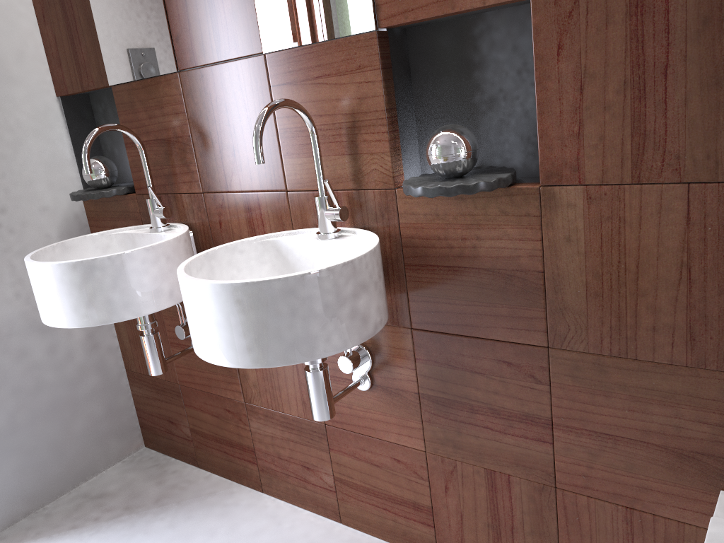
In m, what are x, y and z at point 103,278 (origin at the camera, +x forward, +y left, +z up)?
(1.49, 0.61, -0.02)

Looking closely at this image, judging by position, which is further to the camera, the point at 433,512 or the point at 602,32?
the point at 433,512

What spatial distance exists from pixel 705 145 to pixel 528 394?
22.8 inches

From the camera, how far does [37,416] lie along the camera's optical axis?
2.01 m

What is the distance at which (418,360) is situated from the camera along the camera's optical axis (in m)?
1.43

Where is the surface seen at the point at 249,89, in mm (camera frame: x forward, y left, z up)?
(1491, 266, 433)

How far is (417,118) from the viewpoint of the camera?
1378mm

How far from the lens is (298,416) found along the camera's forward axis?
1751 mm

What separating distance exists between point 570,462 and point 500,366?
0.23 metres

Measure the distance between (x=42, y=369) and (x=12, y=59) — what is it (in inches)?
38.0

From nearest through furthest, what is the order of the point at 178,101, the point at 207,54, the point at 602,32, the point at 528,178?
the point at 602,32 < the point at 528,178 < the point at 207,54 < the point at 178,101

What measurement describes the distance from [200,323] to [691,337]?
87cm

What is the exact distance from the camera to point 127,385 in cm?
227

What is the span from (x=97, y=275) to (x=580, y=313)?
3.55 feet

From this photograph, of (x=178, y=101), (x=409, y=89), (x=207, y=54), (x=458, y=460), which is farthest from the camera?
(x=178, y=101)

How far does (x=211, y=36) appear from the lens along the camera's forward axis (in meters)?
1.51

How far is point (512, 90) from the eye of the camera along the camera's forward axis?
4.04 feet

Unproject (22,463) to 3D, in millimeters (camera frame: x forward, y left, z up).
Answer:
(1987, 1076, -608)

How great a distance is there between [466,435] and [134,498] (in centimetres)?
121

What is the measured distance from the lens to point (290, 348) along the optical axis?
3.70ft

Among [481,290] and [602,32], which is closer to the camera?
[602,32]

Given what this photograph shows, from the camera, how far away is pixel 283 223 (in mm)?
1557

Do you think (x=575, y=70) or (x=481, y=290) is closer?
(x=575, y=70)
